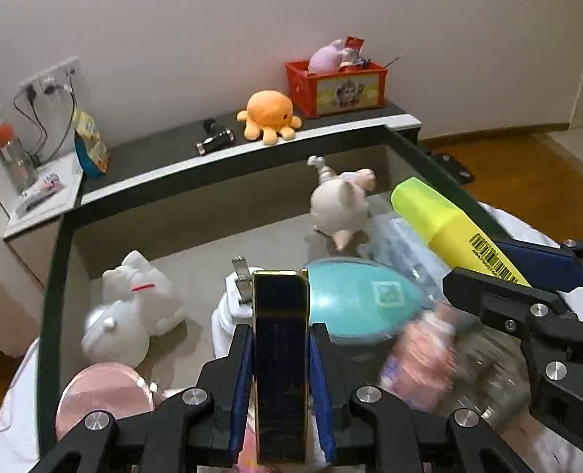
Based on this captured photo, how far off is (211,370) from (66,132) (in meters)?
1.215

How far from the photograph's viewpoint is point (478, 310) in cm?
10.6

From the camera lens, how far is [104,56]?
830mm

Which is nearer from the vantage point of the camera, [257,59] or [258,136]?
[258,136]

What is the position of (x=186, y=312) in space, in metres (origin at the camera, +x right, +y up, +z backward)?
(-0.069, -0.050, -0.201)

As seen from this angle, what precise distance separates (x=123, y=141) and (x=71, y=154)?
211 millimetres

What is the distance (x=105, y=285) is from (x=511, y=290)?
195 mm

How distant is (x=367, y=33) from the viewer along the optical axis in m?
1.113

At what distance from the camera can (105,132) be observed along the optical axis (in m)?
1.010

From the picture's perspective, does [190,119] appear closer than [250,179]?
No

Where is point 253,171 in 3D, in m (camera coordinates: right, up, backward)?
(-0.028, 0.050, -0.242)

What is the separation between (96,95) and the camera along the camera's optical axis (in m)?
0.903

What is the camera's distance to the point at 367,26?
3.579 feet

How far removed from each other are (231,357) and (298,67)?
3.940 feet

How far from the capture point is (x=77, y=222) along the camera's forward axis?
207mm

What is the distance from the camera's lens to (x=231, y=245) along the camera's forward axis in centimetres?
24.2

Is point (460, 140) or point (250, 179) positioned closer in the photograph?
point (250, 179)

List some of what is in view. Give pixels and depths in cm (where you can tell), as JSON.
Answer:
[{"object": "highlighter", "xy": [448, 225], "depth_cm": 12.2}, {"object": "teal egg-shaped case", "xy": [359, 299], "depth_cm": 16.5}, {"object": "pink round lid", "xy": [101, 404]}]
